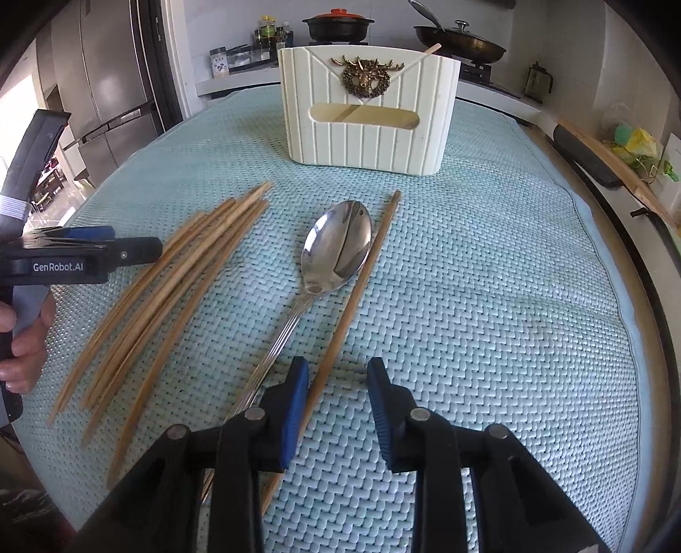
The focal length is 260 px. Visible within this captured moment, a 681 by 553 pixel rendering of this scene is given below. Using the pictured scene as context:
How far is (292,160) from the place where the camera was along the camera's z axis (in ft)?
0.853

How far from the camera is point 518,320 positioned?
0.458 feet

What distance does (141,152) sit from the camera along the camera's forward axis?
0.353 m

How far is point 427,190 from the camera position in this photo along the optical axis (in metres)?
0.224

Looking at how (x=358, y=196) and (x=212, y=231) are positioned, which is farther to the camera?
(x=358, y=196)

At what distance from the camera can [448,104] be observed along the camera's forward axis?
17.9cm

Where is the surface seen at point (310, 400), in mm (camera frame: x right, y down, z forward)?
(-14, 58, 113)

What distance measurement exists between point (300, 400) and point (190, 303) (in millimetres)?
97

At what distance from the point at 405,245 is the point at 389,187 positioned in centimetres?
7.5

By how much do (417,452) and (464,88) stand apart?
0.737 meters

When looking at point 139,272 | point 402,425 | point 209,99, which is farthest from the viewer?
point 209,99

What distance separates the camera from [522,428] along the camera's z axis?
0.098m

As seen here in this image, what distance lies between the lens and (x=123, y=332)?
0.127 metres

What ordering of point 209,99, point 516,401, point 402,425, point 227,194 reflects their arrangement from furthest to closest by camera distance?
point 209,99
point 227,194
point 516,401
point 402,425

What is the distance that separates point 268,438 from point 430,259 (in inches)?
5.87

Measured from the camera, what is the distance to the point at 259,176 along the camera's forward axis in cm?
24.1

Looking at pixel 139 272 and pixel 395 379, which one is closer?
pixel 395 379

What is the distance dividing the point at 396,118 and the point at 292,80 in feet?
0.316

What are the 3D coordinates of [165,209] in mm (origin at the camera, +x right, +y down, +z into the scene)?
(-175, -71, 217)

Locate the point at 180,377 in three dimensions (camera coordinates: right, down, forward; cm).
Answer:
(-8.7, 5.3, 11.6)

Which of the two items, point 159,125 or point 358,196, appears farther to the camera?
point 159,125

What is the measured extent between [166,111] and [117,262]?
86.7cm

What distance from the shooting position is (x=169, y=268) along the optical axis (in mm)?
167
